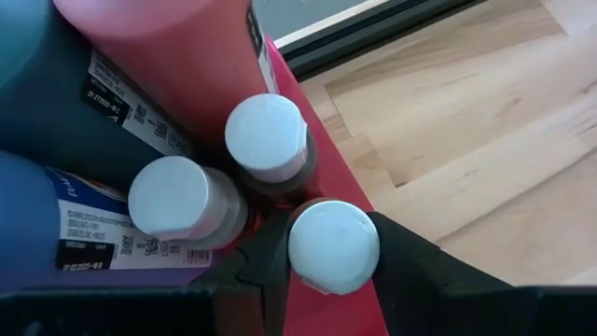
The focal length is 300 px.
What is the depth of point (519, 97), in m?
0.201
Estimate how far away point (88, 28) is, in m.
0.071
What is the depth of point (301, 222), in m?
0.088
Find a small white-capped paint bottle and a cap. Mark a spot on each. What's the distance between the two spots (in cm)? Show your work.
Small white-capped paint bottle: at (187, 203), depth ≈ 9.4 cm
Cap: at (334, 238), depth ≈ 8.6 cm
Difference in the image plane ≈ 4.6 cm
Depth difference = 9.4 - 8.6 = 0.8 cm
Total distance = sqrt(difference in the image plane^2 + depth difference^2) = sqrt(4.6^2 + 0.8^2) = 4.7 cm
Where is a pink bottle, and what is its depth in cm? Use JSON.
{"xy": [185, 45], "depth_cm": 7.6}
